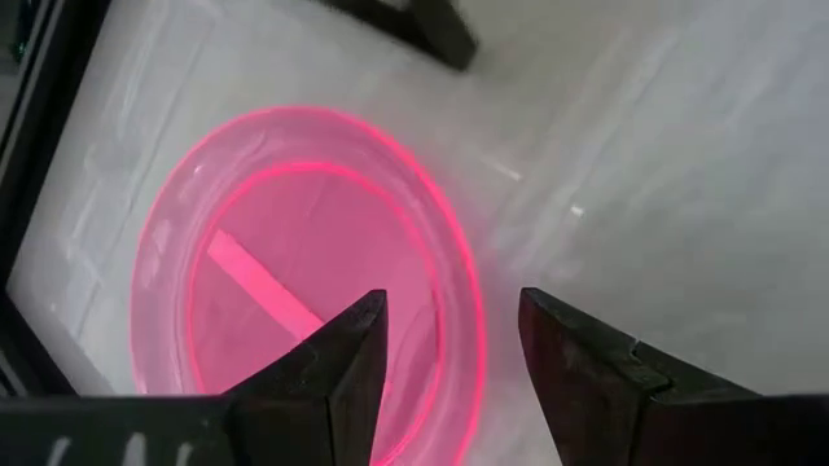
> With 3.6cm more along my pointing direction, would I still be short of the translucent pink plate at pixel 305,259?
yes
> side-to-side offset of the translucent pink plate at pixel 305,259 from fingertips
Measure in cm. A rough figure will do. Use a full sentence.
For the fingers to line up with the translucent pink plate at pixel 305,259, the hand should shift 6cm to the left.
